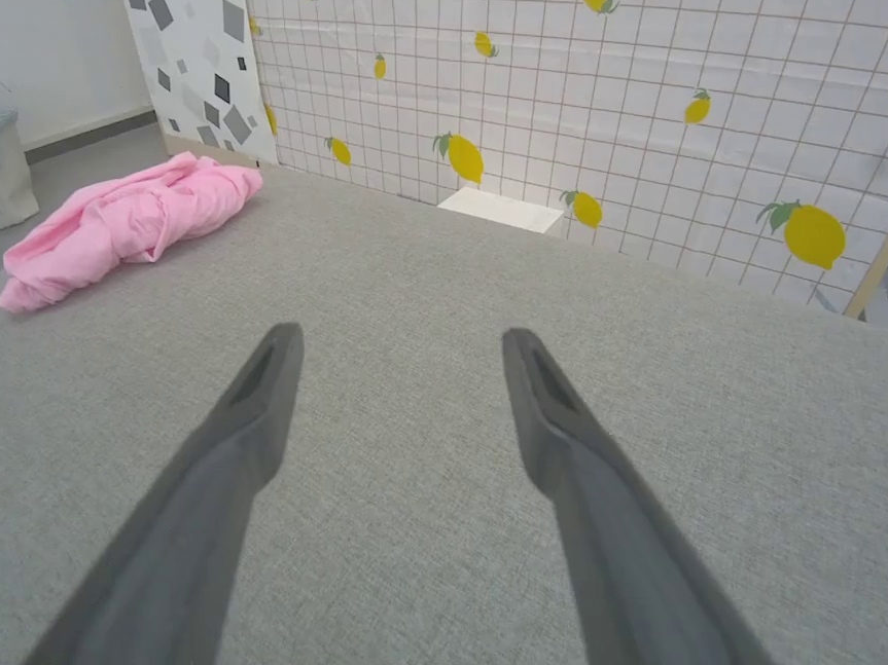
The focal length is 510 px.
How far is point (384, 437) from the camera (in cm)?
27.6
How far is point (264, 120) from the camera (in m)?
1.302
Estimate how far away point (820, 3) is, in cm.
60.9
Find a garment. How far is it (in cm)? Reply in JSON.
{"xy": [128, 216], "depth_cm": 41.1}
